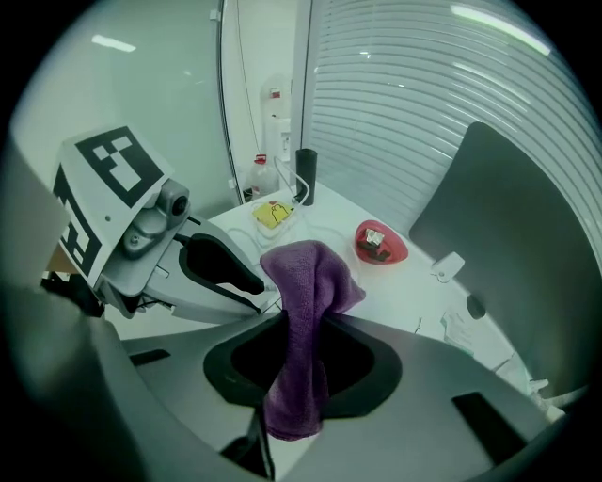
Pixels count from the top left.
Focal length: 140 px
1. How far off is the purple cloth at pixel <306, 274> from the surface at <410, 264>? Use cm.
24.3 centimeters.
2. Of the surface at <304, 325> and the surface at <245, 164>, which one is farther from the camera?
The surface at <245, 164>.
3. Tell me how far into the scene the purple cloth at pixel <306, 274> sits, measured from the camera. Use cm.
10.2 centimeters.
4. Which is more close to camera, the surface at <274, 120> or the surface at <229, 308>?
The surface at <229, 308>.
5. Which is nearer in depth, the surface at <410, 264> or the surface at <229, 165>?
The surface at <410, 264>.
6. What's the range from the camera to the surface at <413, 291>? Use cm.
19.6 centimeters.
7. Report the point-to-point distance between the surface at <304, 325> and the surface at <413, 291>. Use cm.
21.7 centimeters.
